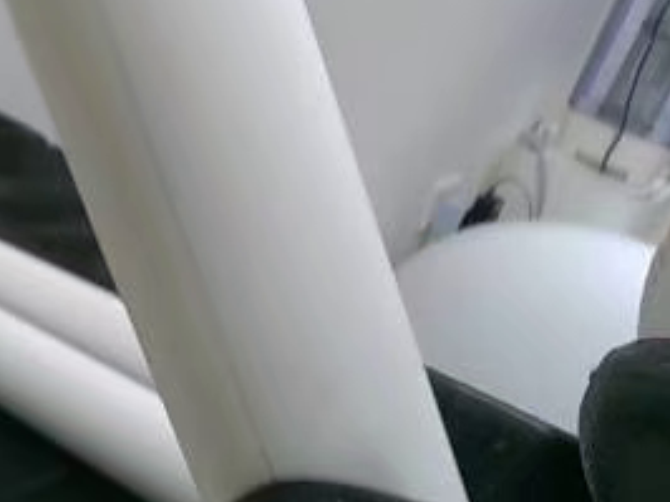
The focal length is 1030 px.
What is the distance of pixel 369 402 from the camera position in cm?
10.3

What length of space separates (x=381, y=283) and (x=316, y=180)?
1.3cm

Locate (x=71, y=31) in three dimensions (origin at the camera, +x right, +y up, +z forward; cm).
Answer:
(-2.6, 2.1, 9.8)

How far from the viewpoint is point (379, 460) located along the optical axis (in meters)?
0.10

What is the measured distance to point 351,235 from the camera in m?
0.10

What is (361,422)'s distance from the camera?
0.10 m

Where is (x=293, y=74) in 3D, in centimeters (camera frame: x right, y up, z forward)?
(-0.4, 1.7, 10.2)

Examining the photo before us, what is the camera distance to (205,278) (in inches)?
3.87

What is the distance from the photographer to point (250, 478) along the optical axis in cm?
10.2

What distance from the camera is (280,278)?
9.9cm

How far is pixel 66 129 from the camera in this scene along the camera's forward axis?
0.333ft

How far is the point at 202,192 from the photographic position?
0.318 ft

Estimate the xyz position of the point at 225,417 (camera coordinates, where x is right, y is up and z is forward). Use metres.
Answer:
(-0.011, -0.017, 0.101)
